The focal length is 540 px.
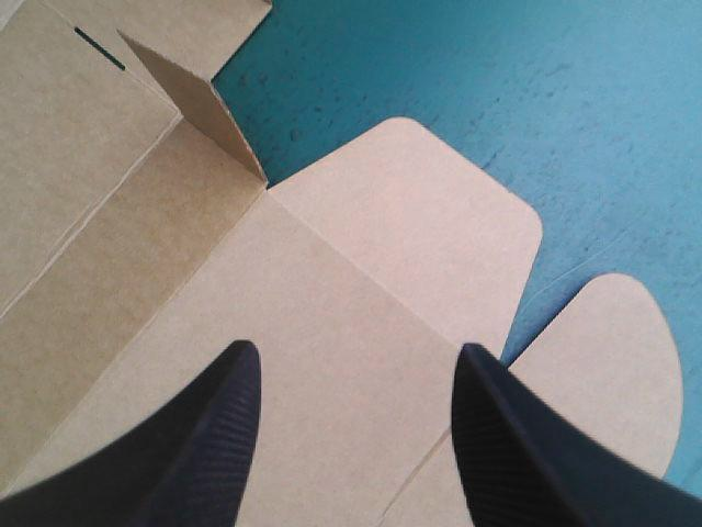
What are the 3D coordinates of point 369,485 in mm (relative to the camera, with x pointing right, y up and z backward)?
(11, -144, -318)

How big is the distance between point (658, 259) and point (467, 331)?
4.65 inches

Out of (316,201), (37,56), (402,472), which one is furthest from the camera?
(37,56)

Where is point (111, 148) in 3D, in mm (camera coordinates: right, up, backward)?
(-171, 64, -392)

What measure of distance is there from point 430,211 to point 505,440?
0.875 ft

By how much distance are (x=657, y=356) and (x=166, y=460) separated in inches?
12.25

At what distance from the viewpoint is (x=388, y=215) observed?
1.150ft

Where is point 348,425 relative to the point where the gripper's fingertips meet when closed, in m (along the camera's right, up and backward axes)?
(-0.002, -0.081, -0.205)

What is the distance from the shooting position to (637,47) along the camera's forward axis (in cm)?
34.9

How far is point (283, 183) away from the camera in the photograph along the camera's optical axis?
1.201 ft

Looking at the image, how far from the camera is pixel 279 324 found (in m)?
0.35

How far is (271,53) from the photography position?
0.39 metres

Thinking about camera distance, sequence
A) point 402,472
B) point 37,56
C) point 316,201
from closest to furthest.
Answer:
point 402,472, point 316,201, point 37,56

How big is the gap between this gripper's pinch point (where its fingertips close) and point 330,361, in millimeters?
219

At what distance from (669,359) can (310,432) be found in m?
0.21

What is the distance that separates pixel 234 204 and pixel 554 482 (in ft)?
1.05

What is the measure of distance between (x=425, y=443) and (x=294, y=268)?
0.13 m

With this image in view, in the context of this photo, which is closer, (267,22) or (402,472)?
(402,472)

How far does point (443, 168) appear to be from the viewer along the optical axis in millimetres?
351

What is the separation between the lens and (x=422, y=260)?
13.43 inches

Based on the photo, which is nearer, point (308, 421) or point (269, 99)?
point (308, 421)

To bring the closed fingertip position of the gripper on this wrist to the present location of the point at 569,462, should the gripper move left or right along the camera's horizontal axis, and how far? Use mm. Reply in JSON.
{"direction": "right", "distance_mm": 29}

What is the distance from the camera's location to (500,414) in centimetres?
8.9

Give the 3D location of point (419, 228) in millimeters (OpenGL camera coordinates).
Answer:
(45, 6, -346)

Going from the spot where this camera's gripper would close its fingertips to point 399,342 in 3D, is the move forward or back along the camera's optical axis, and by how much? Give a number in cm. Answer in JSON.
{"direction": "forward", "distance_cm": 21.0}

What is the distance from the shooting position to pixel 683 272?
31.7 cm
